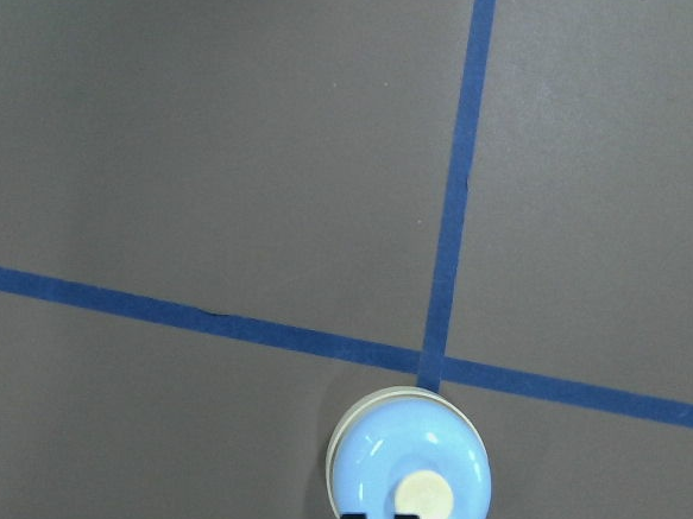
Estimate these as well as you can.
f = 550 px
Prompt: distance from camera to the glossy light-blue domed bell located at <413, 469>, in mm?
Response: 194 millimetres

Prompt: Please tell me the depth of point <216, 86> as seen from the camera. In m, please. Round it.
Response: 0.25 metres

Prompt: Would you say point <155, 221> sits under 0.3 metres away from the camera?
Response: yes

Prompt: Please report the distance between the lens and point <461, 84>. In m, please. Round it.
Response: 0.25 metres

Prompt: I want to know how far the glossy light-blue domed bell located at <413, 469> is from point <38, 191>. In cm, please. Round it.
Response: 20 centimetres

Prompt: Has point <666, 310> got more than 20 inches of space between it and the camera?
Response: no

